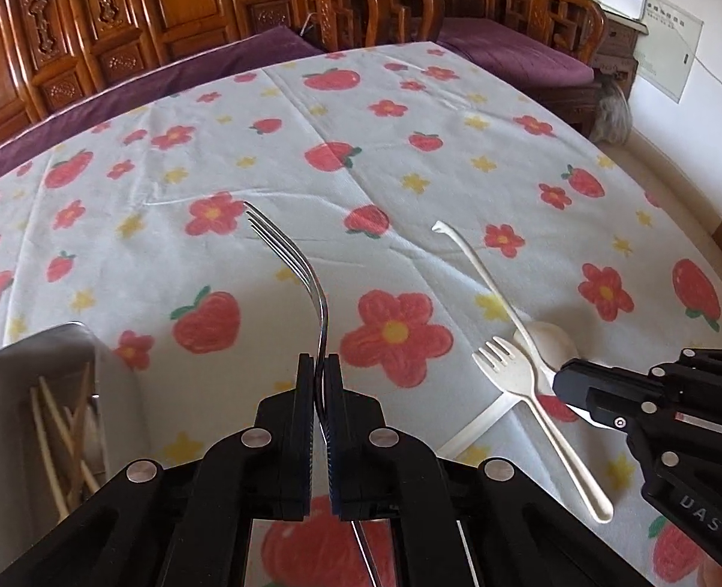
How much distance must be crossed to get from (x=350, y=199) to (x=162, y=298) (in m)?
0.171

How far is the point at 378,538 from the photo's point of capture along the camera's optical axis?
6.40 inches

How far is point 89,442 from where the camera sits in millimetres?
174

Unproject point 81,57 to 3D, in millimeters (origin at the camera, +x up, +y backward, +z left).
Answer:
(702, -687, 814)

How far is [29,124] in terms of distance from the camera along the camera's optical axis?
0.714 m

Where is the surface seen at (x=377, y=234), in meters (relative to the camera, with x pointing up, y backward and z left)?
(0.045, -0.279, -0.013)

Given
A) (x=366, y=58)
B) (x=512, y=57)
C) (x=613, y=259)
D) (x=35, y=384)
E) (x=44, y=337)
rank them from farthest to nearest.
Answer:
(x=512, y=57)
(x=366, y=58)
(x=613, y=259)
(x=35, y=384)
(x=44, y=337)

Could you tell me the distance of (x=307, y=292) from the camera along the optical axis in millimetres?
249

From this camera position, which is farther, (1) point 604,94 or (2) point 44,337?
(1) point 604,94

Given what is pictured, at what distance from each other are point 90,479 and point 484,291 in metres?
0.287

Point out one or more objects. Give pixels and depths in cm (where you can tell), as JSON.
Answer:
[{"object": "white fork", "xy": [518, 382], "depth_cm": 19.2}, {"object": "metal fork", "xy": [296, 262]}, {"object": "metal tray", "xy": [20, 406], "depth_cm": 17.6}, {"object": "table", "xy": [440, 118], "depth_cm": 38.3}]

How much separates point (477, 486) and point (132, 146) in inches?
18.82

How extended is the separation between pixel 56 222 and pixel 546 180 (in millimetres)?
518

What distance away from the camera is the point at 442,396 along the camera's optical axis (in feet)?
0.686

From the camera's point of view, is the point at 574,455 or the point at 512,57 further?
the point at 512,57

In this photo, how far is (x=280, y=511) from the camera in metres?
0.066

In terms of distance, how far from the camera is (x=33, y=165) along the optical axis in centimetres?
36.6

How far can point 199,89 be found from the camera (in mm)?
448
